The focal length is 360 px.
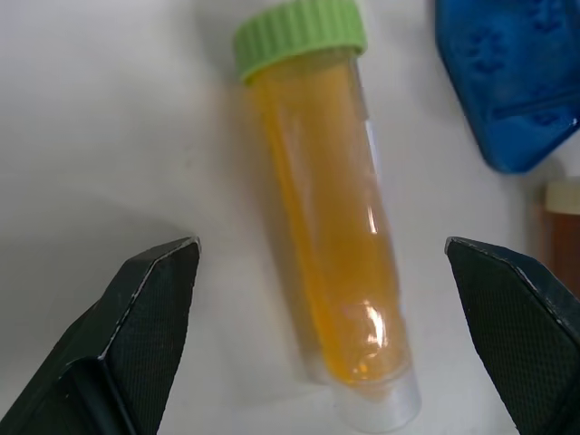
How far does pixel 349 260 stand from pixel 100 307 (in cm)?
6.6

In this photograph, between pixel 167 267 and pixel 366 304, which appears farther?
pixel 366 304

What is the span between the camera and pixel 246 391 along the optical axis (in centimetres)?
11.7

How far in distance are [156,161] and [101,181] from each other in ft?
0.051

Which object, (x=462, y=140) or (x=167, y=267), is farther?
(x=462, y=140)

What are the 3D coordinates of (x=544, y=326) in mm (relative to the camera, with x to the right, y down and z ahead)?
(44, 19, 63)

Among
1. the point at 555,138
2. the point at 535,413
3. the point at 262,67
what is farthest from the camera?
the point at 555,138

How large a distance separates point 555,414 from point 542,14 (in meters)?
0.135

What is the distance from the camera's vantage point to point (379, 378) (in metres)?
0.113

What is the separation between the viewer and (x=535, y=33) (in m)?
0.130

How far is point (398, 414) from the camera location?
0.414ft

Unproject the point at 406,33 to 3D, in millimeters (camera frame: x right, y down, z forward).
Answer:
(42, -70, 134)

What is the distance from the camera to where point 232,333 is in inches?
4.48

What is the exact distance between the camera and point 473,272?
0.087m

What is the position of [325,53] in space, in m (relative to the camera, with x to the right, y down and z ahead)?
(0.008, -0.042, 0.091)

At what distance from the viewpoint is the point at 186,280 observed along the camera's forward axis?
0.291ft

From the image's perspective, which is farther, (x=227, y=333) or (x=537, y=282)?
(x=227, y=333)

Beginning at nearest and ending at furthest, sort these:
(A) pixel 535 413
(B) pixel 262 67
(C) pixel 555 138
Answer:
(A) pixel 535 413 < (B) pixel 262 67 < (C) pixel 555 138

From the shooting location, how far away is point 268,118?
0.332 ft

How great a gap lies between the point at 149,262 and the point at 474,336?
0.079 meters

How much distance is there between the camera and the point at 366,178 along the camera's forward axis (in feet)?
0.353

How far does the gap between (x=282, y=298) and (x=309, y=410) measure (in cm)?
4.4
